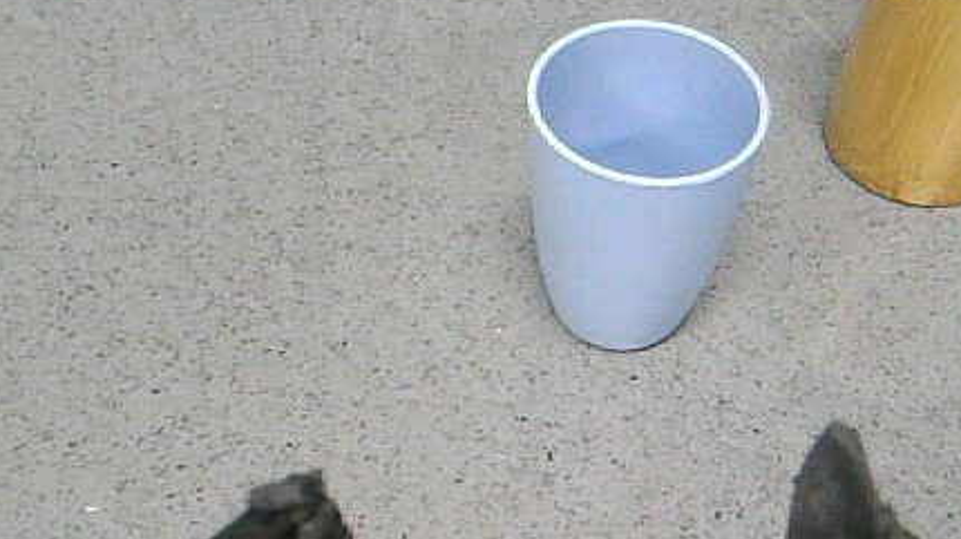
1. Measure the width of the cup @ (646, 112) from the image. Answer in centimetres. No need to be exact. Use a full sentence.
The width of the cup @ (646, 112) is 7 cm.
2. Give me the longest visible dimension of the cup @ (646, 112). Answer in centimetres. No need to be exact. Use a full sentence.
Taking its longest dimension, the cup @ (646, 112) measures about 12 cm.
